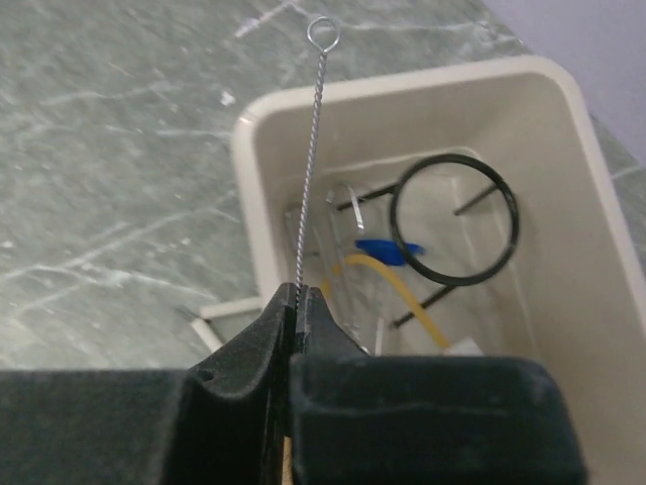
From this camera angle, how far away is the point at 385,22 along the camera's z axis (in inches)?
16.91

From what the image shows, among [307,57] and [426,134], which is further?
[307,57]

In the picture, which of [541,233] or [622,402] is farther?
[541,233]

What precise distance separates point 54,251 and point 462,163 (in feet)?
1.073

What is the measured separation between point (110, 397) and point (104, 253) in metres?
0.370

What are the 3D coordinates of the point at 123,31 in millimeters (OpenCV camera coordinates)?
(-185, -195, 400)

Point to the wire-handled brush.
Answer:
[311,163]

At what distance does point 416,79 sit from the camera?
10.11 inches

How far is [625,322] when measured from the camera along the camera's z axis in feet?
0.845

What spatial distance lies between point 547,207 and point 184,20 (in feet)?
1.171

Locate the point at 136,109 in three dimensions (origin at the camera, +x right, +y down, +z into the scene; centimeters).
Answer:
(-16.7, -11.9, 38.8)

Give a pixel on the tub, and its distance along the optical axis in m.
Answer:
(409,90), 0.257 m

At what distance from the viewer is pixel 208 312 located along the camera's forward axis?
35.9 cm

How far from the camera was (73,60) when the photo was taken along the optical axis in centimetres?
39.1

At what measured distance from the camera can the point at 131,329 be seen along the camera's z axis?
354 millimetres

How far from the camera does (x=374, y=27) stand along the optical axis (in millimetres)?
427

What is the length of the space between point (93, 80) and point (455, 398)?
44.6 centimetres

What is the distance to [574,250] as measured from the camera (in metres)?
0.285

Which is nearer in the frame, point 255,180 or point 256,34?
point 255,180
